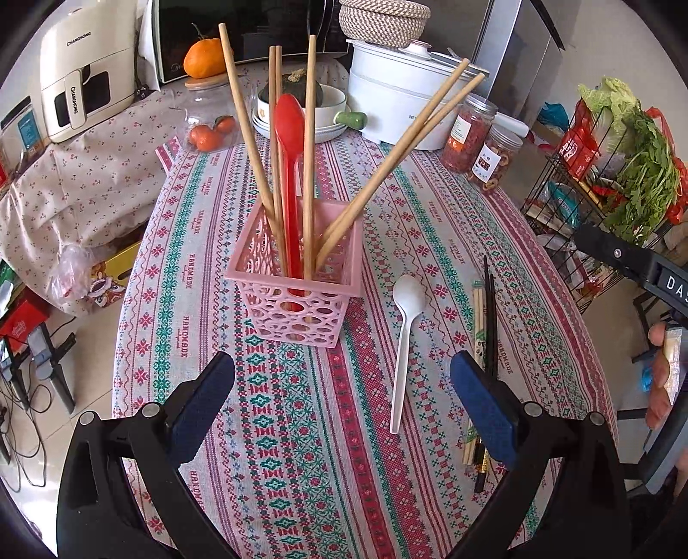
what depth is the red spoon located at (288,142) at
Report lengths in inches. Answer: 5.8
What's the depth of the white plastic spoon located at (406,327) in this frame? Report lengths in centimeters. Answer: 24.3
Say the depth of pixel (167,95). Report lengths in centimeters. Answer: 34.1
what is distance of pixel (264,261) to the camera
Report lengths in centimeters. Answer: 19.5
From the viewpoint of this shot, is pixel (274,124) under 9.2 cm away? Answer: No.
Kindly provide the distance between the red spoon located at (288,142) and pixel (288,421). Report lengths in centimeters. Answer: 20.1
